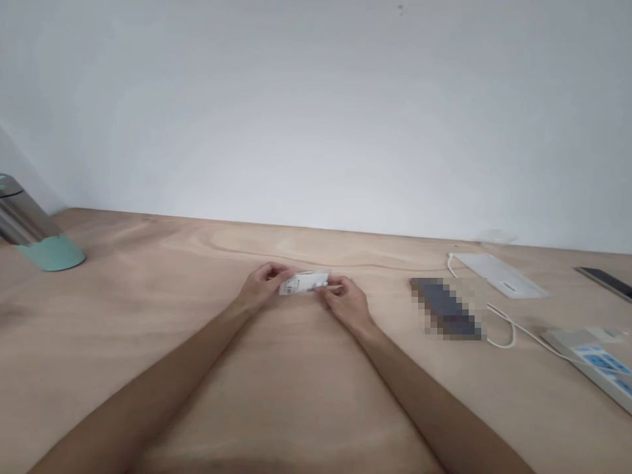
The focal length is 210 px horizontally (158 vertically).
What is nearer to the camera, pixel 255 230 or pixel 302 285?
pixel 302 285

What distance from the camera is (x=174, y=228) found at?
0.53 meters

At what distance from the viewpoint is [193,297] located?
14.51 inches

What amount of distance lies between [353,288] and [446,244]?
0.54 meters

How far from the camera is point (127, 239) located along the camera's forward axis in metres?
0.46

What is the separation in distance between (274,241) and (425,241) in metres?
0.53

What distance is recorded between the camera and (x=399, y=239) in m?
0.74

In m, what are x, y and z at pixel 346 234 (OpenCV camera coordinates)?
(0.099, -0.012, 0.703)

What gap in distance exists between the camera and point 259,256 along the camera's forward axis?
50.4cm

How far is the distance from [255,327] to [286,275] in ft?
0.41

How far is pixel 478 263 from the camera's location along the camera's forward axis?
2.187ft

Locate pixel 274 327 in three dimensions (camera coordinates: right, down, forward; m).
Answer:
(-0.072, 0.204, 0.348)

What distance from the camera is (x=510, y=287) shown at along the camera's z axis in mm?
593

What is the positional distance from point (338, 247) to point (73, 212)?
0.78 meters

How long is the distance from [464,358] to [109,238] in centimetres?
78.9

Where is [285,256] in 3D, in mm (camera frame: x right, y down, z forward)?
(-80, 66, 523)

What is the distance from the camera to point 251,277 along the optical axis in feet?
1.18

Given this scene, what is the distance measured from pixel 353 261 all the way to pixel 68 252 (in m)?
0.62

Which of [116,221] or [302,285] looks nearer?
[302,285]

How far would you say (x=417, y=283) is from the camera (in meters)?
0.54
